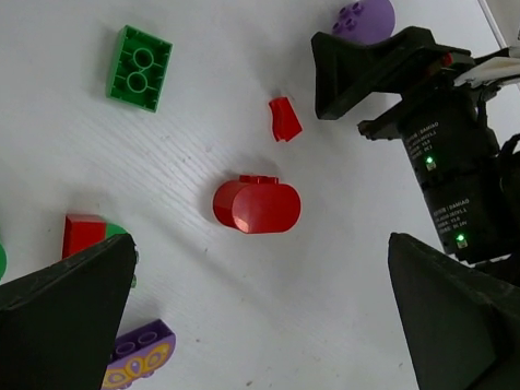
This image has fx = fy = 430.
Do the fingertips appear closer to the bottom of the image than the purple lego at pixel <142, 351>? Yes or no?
no
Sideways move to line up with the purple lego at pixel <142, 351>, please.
left: 8.3 cm
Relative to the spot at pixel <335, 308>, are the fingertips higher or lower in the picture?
higher
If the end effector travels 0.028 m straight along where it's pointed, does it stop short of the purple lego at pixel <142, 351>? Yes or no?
no
